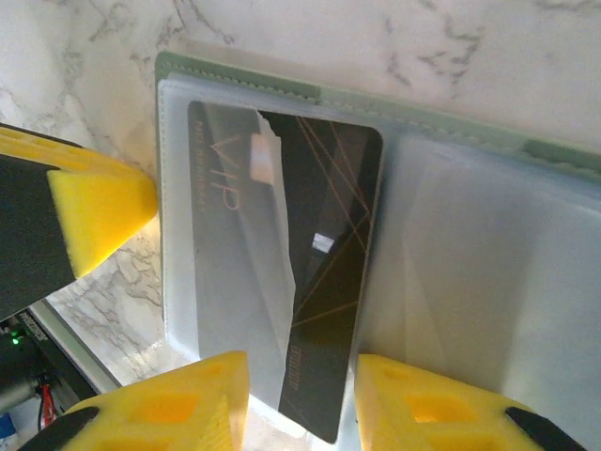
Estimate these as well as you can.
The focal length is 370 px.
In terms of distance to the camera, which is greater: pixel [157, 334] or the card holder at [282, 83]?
The more distant is pixel [157, 334].
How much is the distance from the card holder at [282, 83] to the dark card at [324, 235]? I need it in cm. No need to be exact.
4 centimeters
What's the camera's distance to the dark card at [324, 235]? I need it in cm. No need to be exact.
Close to 9 centimeters.
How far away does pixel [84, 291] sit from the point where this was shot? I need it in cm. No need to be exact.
It's roughly 23 centimeters from the lens.
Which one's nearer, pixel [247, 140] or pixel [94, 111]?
Pixel [247, 140], by the look of it.
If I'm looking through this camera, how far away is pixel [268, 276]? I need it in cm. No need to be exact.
It's 10 centimeters away.
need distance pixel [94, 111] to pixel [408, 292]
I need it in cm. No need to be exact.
Roughly 15 centimeters.
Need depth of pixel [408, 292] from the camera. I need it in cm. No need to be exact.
8 centimeters or so.
